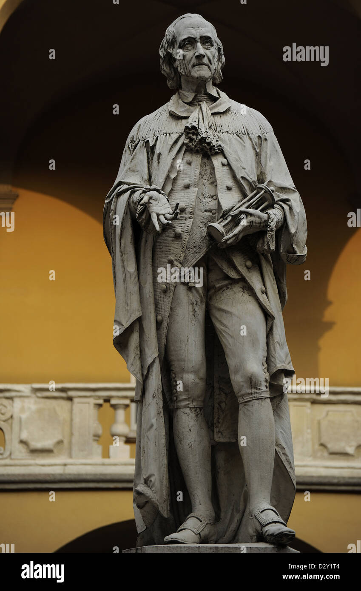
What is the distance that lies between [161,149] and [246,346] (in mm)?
972

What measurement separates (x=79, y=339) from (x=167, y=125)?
662 centimetres

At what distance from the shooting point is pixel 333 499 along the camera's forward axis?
1024 cm

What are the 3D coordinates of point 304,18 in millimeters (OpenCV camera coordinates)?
(1180, -2646, 10852)

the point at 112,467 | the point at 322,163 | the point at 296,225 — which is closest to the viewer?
the point at 296,225

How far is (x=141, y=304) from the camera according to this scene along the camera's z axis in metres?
4.77

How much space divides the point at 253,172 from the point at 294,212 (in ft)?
0.98

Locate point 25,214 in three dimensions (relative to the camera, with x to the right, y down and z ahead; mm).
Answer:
(-1603, -832, 11758)

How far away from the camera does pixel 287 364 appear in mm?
4660

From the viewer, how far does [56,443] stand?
404 inches

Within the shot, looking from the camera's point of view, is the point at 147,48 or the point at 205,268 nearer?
the point at 205,268

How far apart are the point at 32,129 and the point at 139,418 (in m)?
7.55

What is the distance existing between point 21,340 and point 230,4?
12.8ft

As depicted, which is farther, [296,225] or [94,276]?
[94,276]

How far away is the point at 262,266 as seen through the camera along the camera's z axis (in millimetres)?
4766

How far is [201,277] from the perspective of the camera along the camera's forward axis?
4.75 meters

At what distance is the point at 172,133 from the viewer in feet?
16.3

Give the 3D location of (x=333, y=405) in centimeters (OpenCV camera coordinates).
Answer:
(140, 101, 1040)

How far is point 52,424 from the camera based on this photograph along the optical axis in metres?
10.2

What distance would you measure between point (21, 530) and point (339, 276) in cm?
417

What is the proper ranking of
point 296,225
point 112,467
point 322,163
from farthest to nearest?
point 322,163, point 112,467, point 296,225

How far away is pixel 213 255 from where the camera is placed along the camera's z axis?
476 centimetres

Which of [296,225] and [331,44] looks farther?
[331,44]
